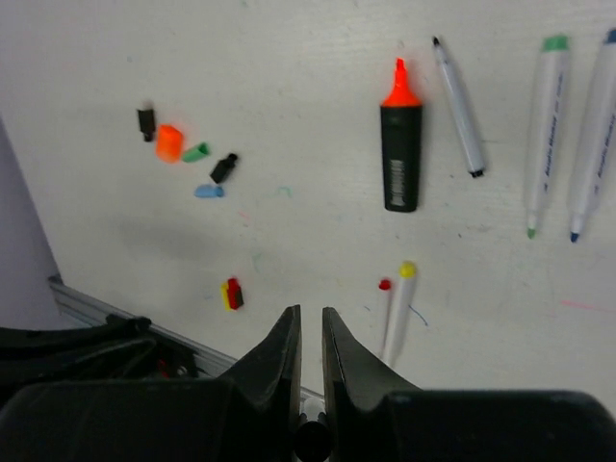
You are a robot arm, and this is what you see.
pixel 14,191 depth (from camera) ... 63.9 centimeters
depth order pixel 101,93 vs pixel 544,336 - farther ... pixel 101,93
depth to pixel 480,219 ... 25.1 centimeters
est. distance pixel 127,137 to pixel 544,336 ... 44.4 centimeters
pixel 190,121 distance from lens ... 36.2 centimeters
